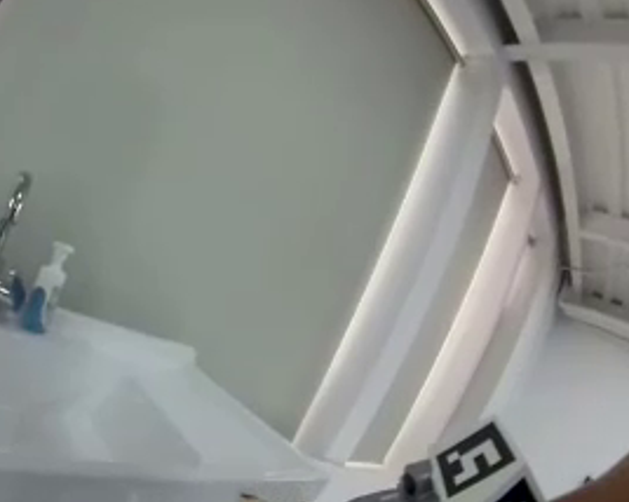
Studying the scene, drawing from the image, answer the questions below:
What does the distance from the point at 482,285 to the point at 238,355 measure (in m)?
1.953

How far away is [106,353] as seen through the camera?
61.7cm

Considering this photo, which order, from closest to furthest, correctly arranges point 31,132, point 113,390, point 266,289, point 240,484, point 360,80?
point 240,484 → point 113,390 → point 31,132 → point 266,289 → point 360,80

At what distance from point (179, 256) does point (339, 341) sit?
2.854 feet

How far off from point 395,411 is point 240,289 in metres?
1.509

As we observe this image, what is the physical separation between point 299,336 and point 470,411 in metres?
2.275

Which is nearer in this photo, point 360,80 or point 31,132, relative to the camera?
point 31,132

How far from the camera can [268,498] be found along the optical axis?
384 millimetres

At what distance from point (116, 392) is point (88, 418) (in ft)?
0.247

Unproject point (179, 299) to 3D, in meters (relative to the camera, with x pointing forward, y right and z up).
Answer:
(0.958, -0.377, -0.126)

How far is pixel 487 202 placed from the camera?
2456mm

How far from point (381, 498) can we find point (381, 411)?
1.893 meters

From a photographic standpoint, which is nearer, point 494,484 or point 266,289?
point 494,484

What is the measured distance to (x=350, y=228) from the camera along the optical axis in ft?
4.842

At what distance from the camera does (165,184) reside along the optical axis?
35.19 inches

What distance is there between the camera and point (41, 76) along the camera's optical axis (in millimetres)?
648

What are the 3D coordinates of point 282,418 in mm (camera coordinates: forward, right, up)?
(1389, -104, -695)

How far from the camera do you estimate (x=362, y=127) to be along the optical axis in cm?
144.1

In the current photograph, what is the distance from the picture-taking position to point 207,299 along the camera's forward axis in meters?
1.031

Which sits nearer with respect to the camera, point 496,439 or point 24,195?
point 496,439

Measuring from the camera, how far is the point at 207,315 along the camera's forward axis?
1.038 m

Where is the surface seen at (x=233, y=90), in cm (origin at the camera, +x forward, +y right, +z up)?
(101.6, -20.4, 46.5)

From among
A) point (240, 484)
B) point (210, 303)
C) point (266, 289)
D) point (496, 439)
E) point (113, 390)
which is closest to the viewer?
point (496, 439)
